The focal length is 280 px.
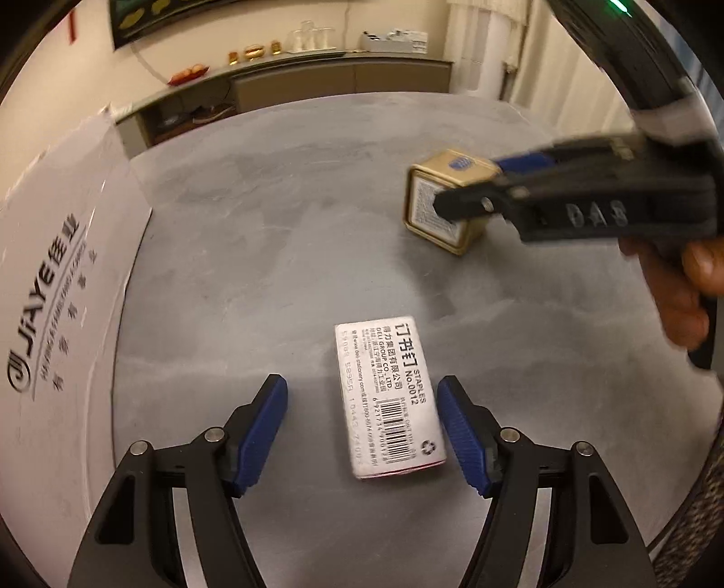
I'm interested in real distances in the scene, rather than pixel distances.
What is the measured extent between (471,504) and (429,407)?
5.4 centimetres

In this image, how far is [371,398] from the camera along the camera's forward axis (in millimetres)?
109

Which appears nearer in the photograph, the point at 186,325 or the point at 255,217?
the point at 186,325

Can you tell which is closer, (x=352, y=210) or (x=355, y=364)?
(x=355, y=364)

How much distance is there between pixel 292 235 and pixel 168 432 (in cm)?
14.4

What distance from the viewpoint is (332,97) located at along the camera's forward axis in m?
0.36

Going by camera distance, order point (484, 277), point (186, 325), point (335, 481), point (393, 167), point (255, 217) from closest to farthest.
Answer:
point (335, 481) < point (186, 325) < point (484, 277) < point (255, 217) < point (393, 167)

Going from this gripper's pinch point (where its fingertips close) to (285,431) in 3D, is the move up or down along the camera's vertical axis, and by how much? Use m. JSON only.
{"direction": "down", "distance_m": 0.022}

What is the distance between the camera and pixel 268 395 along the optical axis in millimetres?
98

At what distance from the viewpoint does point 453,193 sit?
0.13 metres

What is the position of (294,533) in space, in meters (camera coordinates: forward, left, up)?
(0.088, 0.029, -0.098)

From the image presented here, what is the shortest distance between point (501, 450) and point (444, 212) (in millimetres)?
121

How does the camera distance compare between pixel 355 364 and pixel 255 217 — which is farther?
pixel 255 217

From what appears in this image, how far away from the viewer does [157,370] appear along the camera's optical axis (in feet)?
0.41

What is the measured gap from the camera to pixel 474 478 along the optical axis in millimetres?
67

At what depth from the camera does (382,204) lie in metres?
0.20

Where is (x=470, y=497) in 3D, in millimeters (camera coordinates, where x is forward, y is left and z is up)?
(97, -49, -87)

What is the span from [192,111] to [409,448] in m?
1.66

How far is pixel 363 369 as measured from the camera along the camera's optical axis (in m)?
0.12

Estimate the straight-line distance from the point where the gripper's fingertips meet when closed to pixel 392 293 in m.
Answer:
0.05

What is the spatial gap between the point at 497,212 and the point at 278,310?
123mm

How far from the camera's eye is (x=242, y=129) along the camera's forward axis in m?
0.29

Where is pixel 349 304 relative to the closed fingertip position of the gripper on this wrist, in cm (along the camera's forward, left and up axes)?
(2.0, 0.6, 3.6)

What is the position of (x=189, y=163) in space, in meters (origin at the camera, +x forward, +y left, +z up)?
(0.249, 0.204, 0.169)

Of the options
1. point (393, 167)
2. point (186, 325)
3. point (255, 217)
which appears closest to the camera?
point (186, 325)

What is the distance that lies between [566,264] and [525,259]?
0.04m

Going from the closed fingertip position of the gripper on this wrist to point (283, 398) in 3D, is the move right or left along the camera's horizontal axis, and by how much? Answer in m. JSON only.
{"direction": "left", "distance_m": 0.033}
